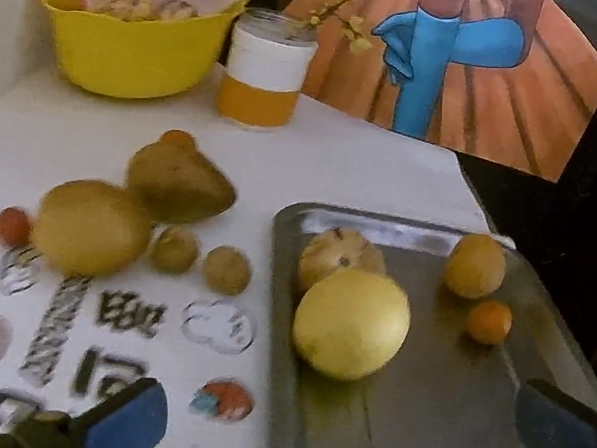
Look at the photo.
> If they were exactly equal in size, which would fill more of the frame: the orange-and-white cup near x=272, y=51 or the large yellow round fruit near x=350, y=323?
The large yellow round fruit.
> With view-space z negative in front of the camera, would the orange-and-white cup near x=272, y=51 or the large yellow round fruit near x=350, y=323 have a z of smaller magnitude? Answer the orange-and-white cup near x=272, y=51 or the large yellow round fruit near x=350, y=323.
The large yellow round fruit.
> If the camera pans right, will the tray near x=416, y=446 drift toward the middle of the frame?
Yes.
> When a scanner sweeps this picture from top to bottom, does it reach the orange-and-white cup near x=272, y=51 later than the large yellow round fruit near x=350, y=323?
No.
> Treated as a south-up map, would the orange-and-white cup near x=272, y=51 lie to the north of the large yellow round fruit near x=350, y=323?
No.
